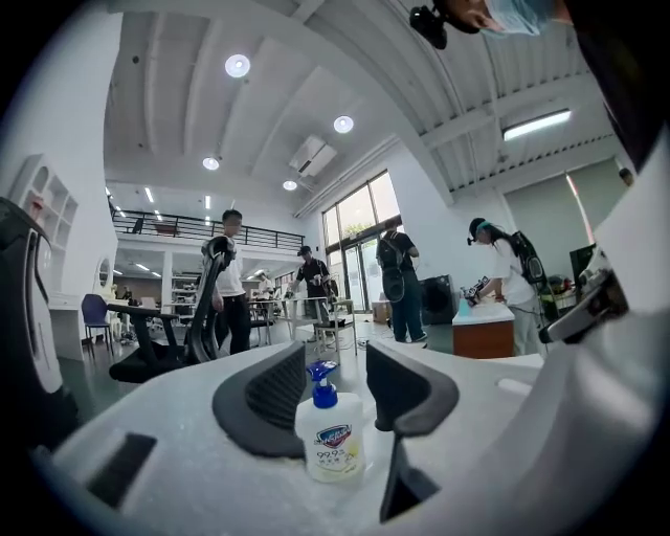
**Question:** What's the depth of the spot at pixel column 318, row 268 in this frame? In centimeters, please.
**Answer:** About 250.0 centimeters

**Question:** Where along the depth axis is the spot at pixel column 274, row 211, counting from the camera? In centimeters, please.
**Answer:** About 677.6 centimeters

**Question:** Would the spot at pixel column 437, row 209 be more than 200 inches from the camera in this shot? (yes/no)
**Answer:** No

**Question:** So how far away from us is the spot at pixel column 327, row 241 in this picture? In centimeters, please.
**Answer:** About 671.4 centimeters

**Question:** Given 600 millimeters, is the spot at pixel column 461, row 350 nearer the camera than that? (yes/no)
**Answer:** No

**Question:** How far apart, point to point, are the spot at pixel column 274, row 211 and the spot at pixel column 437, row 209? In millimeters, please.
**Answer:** About 6338 millimeters

